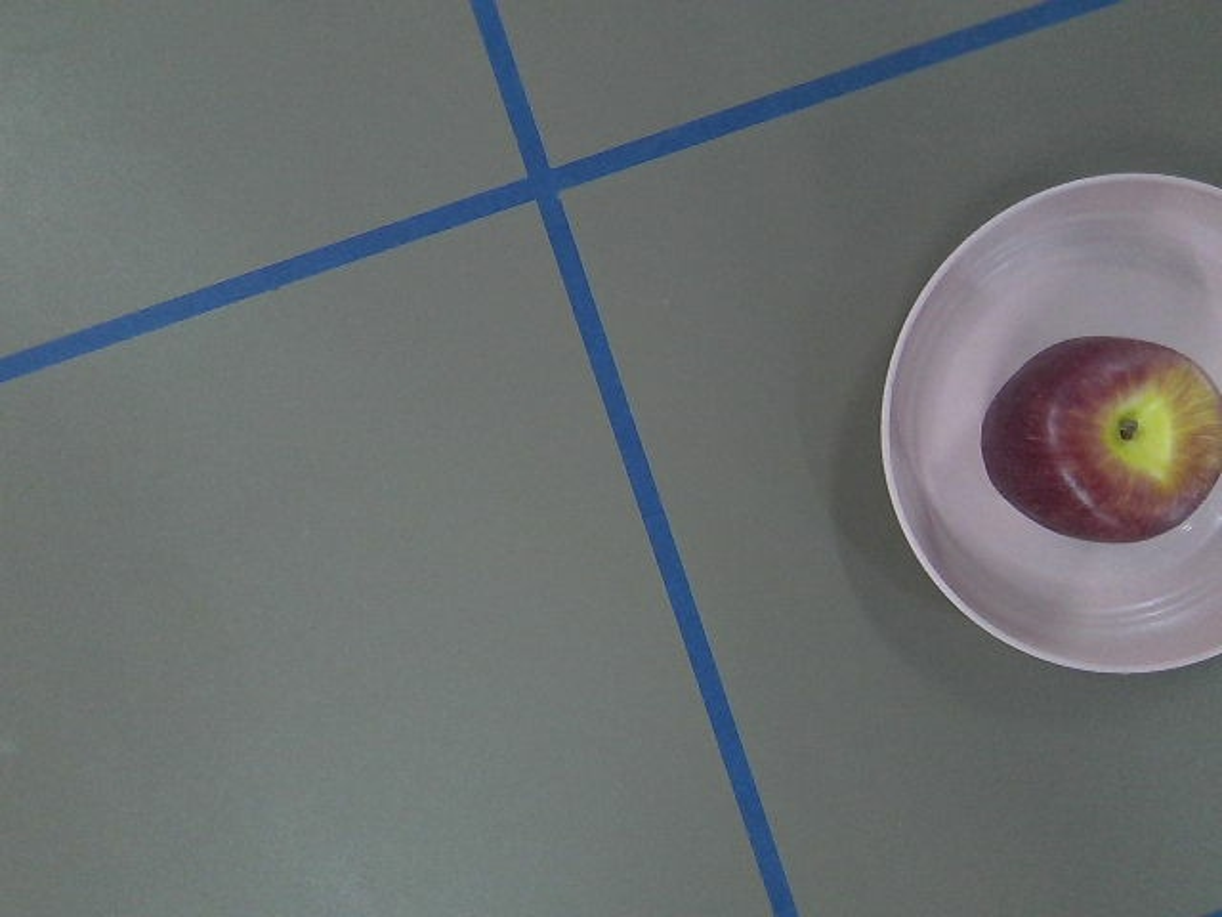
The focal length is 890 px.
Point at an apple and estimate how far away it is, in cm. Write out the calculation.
Position in the image: (1100, 438)
Opposite edges: (1100, 337), (1100, 541)
Size in pixels = 541 - 337 = 204 px
Real size: about 7.3 cm
Distance from the camera = focal length * real size / size in pixels = 890 * 7.3 / 204 = 31.8 cm
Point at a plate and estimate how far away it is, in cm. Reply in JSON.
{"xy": [1104, 253], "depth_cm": 36.6}
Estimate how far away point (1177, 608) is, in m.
0.369
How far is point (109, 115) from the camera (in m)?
0.381
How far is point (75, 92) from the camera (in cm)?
38.1
